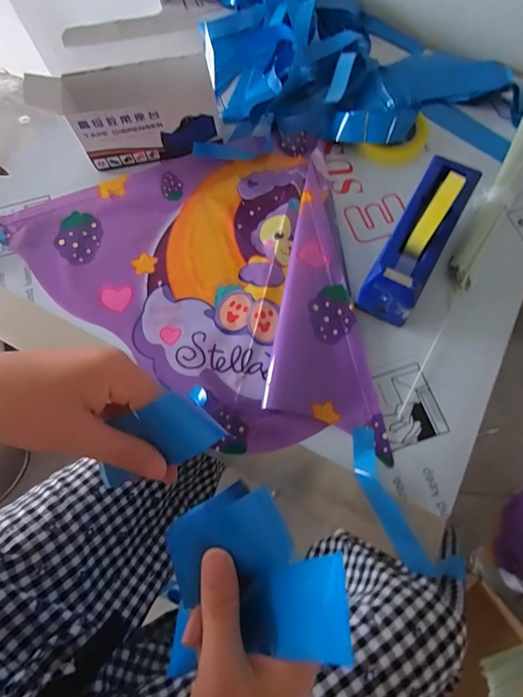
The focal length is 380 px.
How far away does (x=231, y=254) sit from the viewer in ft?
1.840

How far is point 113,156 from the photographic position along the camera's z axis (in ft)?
1.959

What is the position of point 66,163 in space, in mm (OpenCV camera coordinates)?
(-688, -658, 1355)

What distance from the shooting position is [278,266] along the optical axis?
54.8 centimetres

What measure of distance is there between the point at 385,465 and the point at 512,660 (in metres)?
0.576

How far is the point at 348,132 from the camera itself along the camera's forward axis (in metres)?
0.589

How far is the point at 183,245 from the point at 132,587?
0.446 metres

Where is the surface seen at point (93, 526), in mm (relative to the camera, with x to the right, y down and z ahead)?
(-192, 203, 447)

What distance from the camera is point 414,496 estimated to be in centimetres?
44.1

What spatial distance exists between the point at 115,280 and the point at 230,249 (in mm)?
172

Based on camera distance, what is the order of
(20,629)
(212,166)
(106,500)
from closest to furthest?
(20,629) → (106,500) → (212,166)

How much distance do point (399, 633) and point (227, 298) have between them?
42.0 centimetres

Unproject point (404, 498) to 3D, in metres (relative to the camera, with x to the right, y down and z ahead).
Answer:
(0.166, 0.173, 0.440)

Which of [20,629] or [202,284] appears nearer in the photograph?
[20,629]

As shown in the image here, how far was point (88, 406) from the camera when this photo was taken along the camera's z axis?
0.715 feet

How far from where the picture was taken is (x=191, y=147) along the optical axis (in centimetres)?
59.2

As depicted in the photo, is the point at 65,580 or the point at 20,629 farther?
the point at 65,580

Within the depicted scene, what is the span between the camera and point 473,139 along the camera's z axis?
597 mm

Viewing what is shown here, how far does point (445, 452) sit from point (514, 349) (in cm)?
70.4

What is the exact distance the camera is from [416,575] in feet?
1.365

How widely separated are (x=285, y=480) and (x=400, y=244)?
0.319 meters

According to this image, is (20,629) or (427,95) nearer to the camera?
(20,629)

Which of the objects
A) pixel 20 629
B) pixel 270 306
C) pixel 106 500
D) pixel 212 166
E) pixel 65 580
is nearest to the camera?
pixel 20 629
